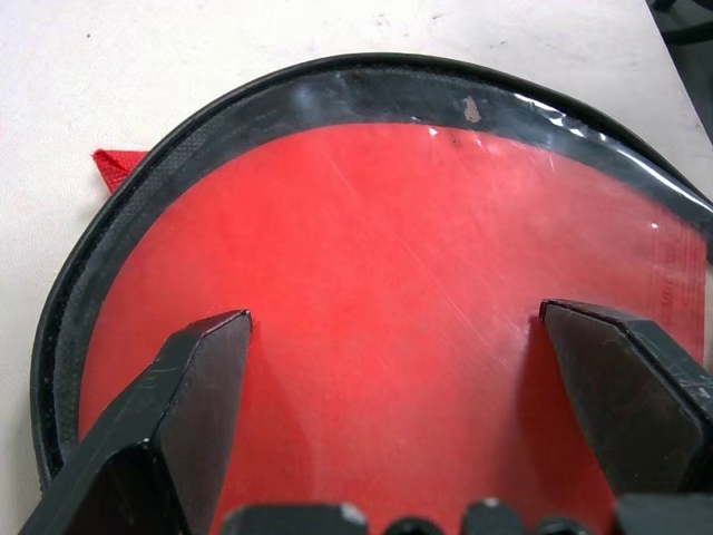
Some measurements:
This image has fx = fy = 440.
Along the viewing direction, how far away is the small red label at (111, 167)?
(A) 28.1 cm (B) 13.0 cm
(B) 13.0 cm
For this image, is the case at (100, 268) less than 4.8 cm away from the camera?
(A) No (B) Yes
(A) No
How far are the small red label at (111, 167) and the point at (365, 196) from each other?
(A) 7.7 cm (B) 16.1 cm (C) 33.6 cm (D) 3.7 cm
(A) 7.7 cm
